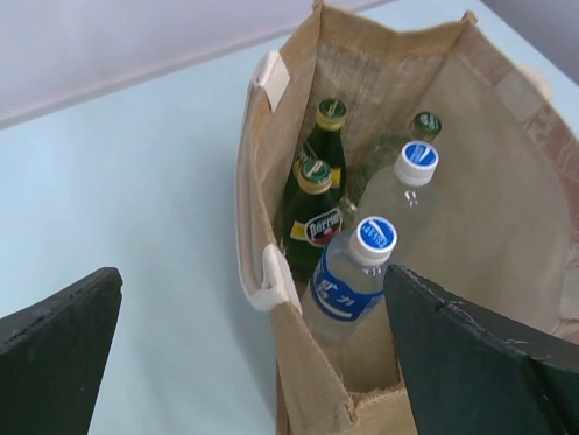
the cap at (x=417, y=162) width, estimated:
3 centimetres.
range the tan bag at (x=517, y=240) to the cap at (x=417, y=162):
11 centimetres.
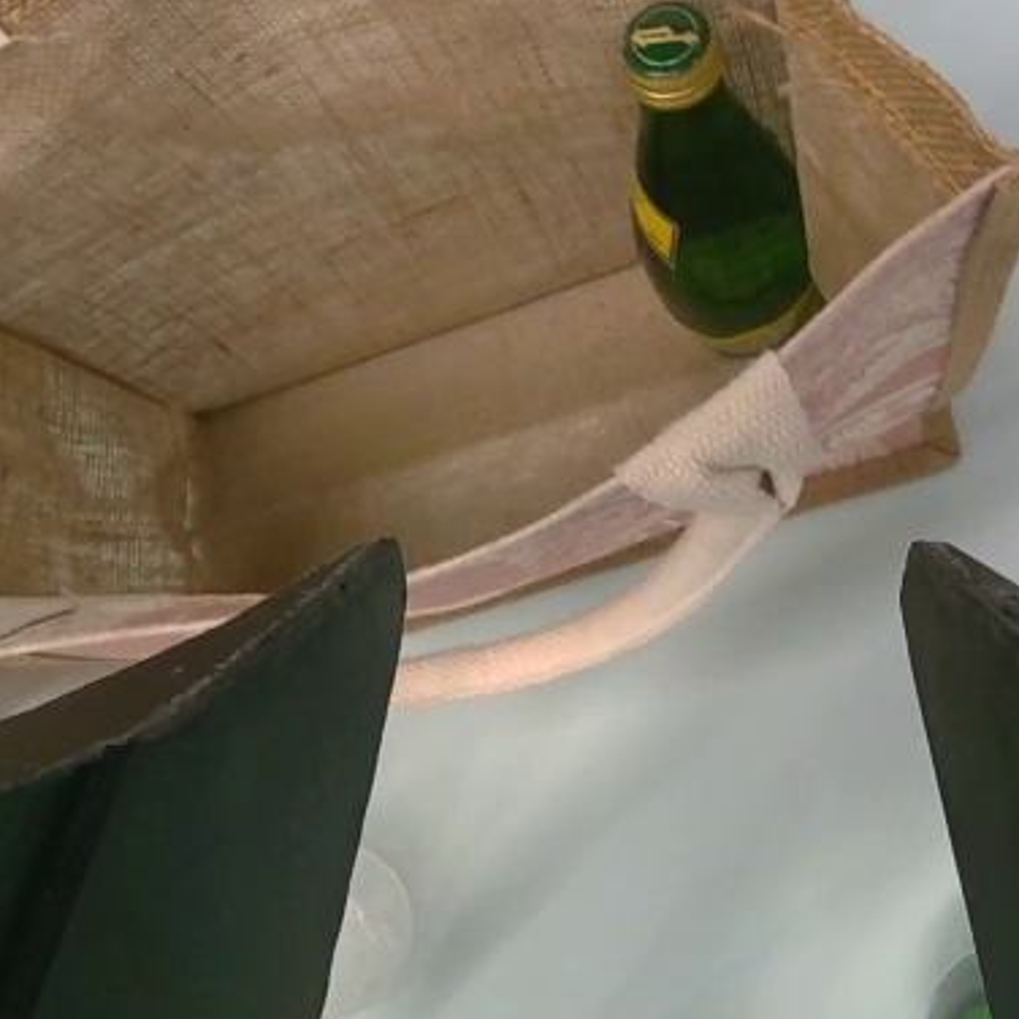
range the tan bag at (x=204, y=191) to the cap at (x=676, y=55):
19 centimetres.
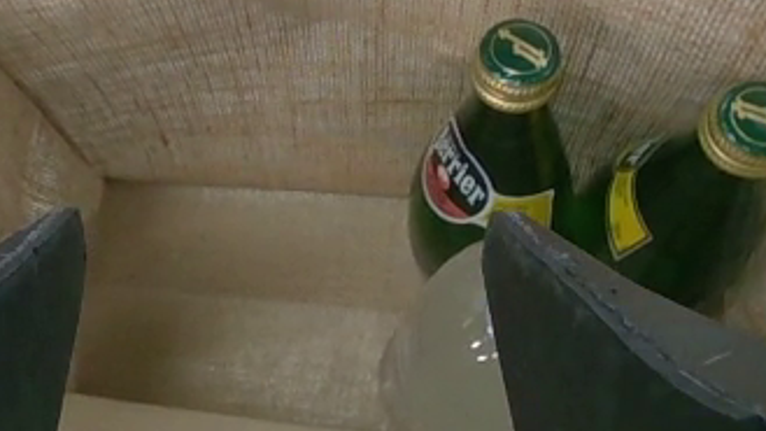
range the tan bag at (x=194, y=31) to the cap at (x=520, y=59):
13 centimetres.
